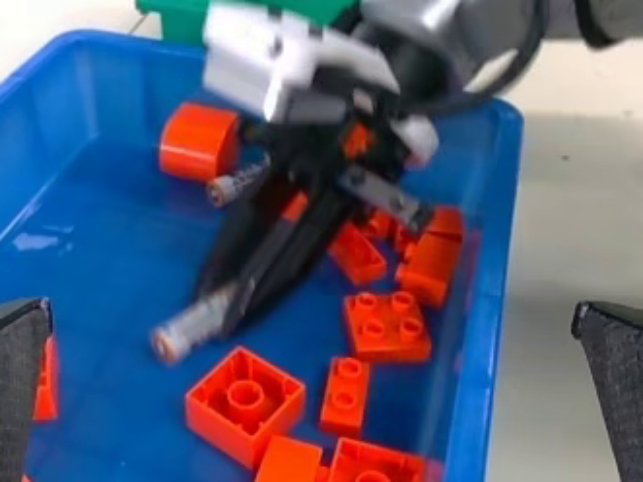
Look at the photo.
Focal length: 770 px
Input: How far do you reckon point <30, 220> is from point <92, 414>? (in mm)
Output: approx. 121 mm
Input: Which sits closer to the camera, point <8, 88> or point <92, 414>, in this frame?
Output: point <92, 414>
Input: distance camera point <28, 428>
(in mm)
Output: approx. 88 mm
Input: Camera-to-point <111, 391> range? (in mm)
Output: approx. 278 mm
Input: Quick one: depth of point <393, 164>? (in mm)
Output: approx. 304 mm
Input: depth from camera for point <511, 41>
(in mm)
Output: approx. 308 mm
Input: What depth would a depth sensor at the camera report for point <30, 220>? (in mm)
Output: approx. 348 mm
